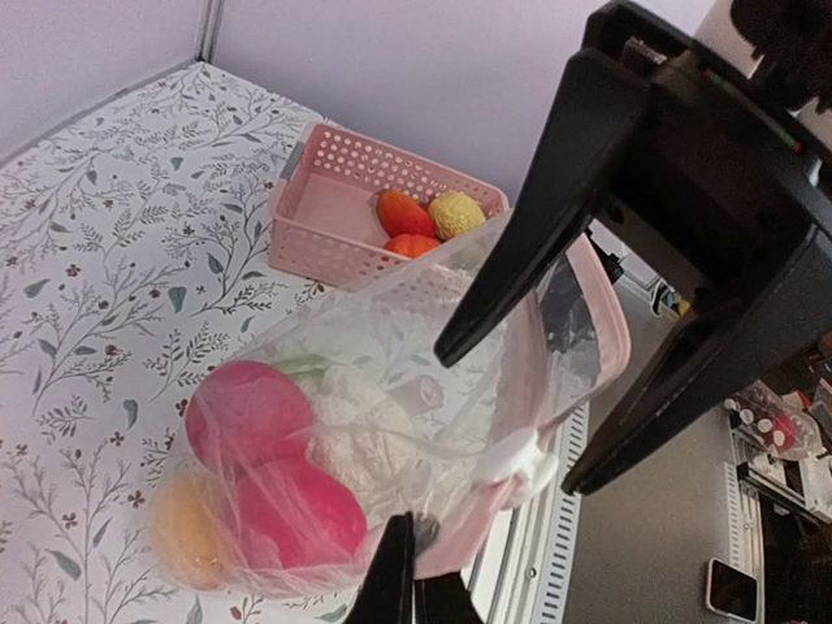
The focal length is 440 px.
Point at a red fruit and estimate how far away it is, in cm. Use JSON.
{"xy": [403, 215], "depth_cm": 55.7}
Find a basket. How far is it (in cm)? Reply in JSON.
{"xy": [330, 237], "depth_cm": 43.2}
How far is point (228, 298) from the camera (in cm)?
43.4
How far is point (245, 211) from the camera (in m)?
0.51
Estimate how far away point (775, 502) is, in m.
0.60
